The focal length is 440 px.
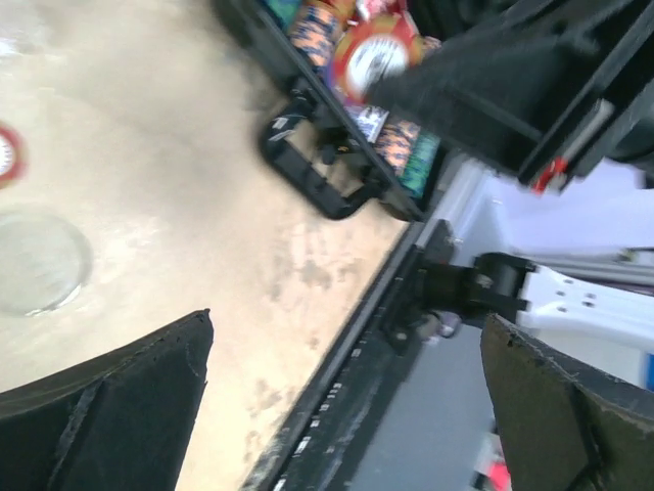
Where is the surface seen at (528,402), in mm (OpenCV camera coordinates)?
(48, 37, 99)

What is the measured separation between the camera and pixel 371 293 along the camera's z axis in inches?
20.55

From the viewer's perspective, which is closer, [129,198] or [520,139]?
[520,139]

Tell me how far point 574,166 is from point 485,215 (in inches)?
23.07

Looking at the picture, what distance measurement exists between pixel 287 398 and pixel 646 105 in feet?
1.24

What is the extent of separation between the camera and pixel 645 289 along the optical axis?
0.70 metres

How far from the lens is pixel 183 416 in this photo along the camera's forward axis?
0.13m

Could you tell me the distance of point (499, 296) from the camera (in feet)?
1.59

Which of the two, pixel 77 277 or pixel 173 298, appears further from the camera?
pixel 173 298

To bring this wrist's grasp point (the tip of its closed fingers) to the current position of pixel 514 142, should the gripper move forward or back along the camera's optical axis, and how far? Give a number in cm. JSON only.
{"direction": "forward", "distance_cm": 5.3}

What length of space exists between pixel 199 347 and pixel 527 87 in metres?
0.17

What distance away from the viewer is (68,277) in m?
0.28

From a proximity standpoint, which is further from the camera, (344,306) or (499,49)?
(344,306)

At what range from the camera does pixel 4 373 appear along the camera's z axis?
262 mm

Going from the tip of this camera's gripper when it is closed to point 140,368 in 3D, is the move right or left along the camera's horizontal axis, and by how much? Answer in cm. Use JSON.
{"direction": "left", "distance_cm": 4.9}

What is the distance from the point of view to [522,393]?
0.10 metres

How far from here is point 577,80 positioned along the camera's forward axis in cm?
17.7

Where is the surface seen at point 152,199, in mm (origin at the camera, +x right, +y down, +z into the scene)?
(-119, -31, 316)

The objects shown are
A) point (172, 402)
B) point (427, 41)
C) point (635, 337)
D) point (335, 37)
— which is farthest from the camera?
point (427, 41)

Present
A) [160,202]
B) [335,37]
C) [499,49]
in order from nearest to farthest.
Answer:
[499,49] → [160,202] → [335,37]

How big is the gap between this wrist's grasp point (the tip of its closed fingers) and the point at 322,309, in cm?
31.5

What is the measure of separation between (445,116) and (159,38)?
21.6 cm

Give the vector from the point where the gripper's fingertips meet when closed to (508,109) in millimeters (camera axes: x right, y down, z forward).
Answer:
(75, -87, 44)

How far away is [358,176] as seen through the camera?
1.465ft

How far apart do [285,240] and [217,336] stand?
0.10 meters

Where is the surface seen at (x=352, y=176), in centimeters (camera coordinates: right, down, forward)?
(2.7, -7.0, 44.9)

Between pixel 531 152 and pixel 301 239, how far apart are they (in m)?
0.26
